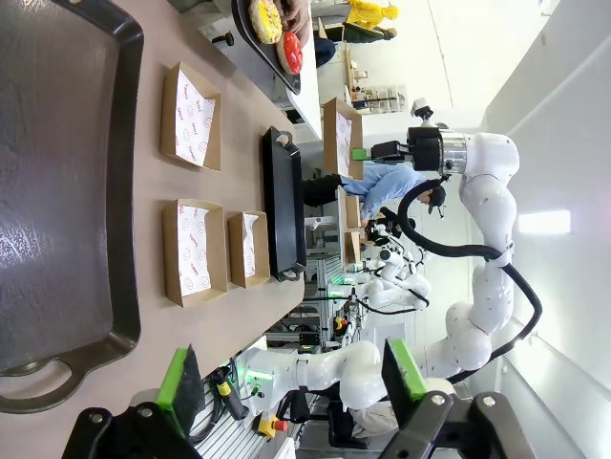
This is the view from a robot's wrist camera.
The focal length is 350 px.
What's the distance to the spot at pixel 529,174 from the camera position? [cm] 279.0 centimeters
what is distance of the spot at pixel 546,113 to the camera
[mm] 2260 millimeters
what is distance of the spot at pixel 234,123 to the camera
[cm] 70.6 centimeters
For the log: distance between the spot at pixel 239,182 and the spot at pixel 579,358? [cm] 260.9 centimeters
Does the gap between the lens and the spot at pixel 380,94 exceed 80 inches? yes
